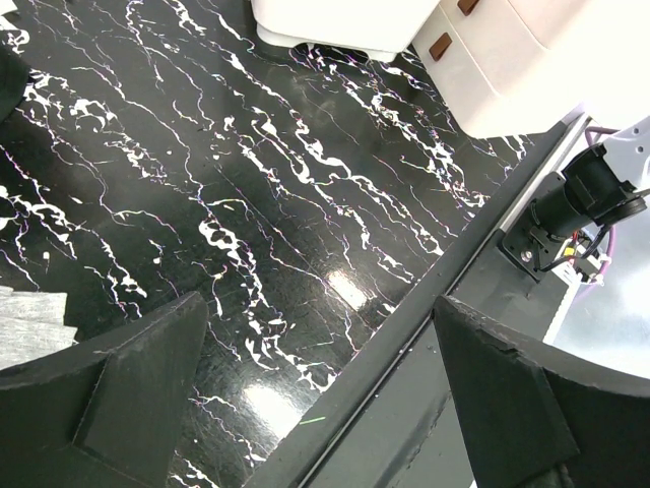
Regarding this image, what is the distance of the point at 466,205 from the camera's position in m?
0.525

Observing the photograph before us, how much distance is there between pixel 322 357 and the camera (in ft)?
1.244

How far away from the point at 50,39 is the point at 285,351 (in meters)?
0.431

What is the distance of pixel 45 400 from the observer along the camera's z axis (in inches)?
2.39

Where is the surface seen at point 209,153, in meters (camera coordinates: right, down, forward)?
(-0.129, -0.105, 0.437)

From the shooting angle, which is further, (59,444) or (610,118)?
(610,118)

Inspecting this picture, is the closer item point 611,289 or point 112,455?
point 112,455

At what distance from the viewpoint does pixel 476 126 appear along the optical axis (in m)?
0.575

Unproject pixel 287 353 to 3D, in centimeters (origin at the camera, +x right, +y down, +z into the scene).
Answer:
(-3.6, 9.9, 37.1)

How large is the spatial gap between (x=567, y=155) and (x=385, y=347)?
482 mm

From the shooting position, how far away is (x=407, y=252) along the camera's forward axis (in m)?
0.462

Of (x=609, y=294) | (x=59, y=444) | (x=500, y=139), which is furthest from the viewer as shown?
(x=500, y=139)

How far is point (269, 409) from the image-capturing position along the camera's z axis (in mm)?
345

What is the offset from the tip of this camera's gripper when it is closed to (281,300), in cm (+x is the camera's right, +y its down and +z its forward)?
(-4.2, 3.3, 24.2)

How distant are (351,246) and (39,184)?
0.312 meters

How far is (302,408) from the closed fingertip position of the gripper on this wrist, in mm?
240

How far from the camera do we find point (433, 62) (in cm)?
60.8

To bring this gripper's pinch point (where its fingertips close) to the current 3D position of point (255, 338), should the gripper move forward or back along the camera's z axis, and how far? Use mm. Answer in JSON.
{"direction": "forward", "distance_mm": 218}

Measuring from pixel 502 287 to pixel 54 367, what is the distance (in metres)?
0.486

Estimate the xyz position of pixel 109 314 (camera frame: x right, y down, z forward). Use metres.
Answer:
(-0.187, 0.057, 0.337)

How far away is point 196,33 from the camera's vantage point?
509mm

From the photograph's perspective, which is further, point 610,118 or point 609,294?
point 610,118

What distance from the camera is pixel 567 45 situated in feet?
1.486

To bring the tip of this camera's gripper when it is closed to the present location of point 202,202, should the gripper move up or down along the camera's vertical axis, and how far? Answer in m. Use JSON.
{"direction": "up", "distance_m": 0.066}

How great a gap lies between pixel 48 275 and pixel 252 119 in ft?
0.889

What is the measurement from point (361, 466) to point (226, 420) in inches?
4.88

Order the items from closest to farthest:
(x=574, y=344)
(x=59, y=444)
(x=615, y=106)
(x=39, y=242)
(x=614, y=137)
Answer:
(x=59, y=444) < (x=39, y=242) < (x=614, y=137) < (x=574, y=344) < (x=615, y=106)
